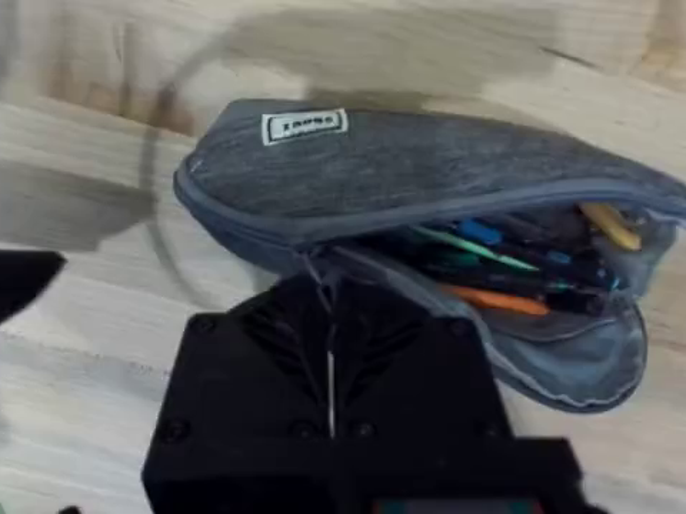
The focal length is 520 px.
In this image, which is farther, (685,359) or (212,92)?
(685,359)

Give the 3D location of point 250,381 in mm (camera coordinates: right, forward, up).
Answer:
(-21, 119, -29)

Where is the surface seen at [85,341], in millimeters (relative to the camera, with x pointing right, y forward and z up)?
(-149, 298, -49)

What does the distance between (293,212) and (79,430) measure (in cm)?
21.5

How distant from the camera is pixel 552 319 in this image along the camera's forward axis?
276mm

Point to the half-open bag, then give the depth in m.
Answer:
[438,170], 0.195 m

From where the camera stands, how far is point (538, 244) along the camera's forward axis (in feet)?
0.865

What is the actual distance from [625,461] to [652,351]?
7.9 cm

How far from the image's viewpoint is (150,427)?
318 millimetres

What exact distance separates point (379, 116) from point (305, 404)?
5.78 inches

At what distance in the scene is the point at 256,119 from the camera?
23.2 cm

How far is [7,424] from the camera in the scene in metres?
0.312

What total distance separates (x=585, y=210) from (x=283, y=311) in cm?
17.8

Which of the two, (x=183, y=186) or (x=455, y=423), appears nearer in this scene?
(x=455, y=423)

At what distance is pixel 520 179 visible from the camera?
18.5 centimetres

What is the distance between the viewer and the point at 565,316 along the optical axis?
0.275 meters

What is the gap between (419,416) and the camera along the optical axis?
110 millimetres
